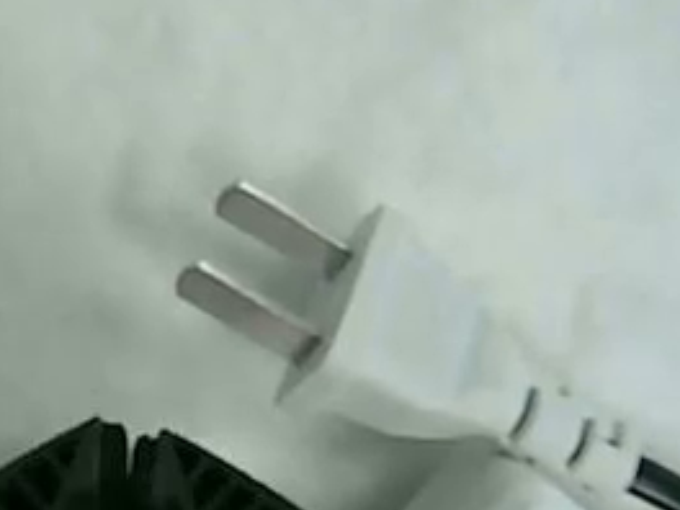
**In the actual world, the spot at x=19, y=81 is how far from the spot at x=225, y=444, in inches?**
Somewhere around 2.0 in.

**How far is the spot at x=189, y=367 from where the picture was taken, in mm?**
It's 138 mm away.

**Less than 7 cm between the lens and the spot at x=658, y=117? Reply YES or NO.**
NO.

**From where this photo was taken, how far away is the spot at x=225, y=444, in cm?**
Approximately 13.9 cm.

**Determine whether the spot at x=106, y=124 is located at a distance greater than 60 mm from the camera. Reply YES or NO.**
YES.

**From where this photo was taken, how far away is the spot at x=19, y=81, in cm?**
The camera is 13.4 cm from the spot at x=19, y=81.

